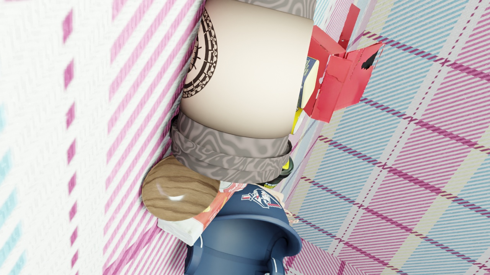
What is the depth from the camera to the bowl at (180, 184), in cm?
53.4
